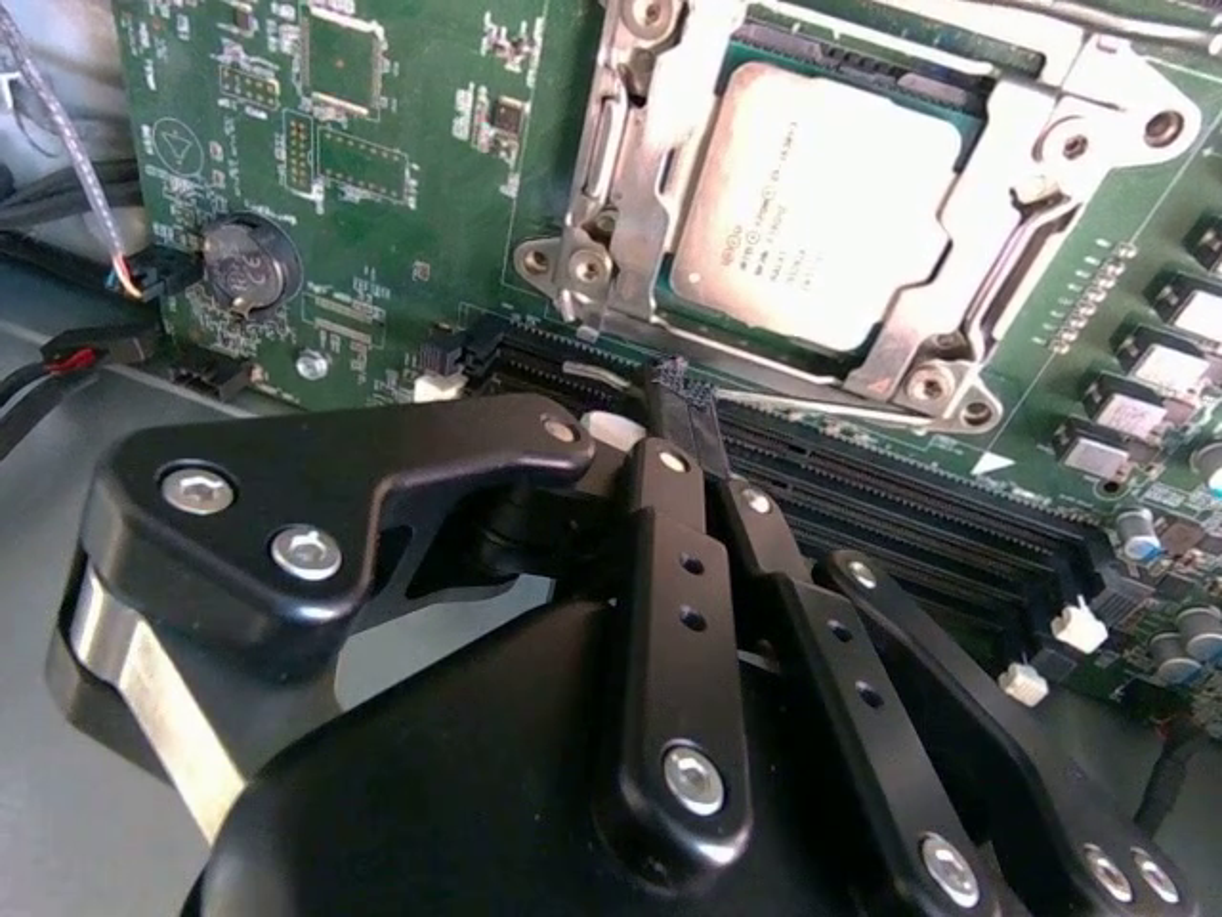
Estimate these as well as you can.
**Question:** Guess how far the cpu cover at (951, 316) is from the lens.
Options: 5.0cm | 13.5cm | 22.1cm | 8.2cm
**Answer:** 13.5cm

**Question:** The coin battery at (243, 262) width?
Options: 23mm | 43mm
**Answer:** 23mm

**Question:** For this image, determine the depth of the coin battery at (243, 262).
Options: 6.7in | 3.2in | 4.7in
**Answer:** 6.7in

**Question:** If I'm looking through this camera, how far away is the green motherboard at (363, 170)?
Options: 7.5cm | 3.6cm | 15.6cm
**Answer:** 15.6cm

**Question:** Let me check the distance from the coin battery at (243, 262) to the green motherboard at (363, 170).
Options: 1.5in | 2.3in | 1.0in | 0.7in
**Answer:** 1.5in

